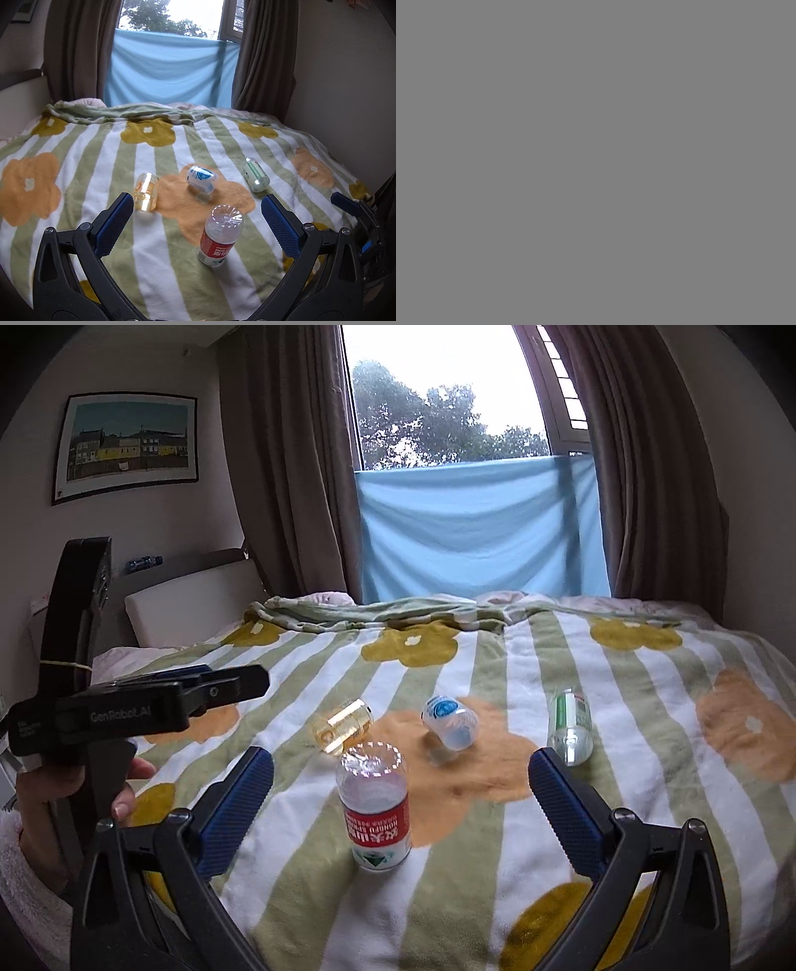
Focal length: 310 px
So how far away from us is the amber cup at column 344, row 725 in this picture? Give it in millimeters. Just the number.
422

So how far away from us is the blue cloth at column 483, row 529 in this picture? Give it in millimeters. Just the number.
1139

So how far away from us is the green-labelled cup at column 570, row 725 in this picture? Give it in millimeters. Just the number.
315

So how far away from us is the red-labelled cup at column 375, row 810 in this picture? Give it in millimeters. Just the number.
229

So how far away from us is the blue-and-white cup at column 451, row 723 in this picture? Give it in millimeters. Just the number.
388

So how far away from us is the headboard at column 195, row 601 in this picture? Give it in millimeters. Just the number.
955

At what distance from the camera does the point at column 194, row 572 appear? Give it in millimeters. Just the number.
998

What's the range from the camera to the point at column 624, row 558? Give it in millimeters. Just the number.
837

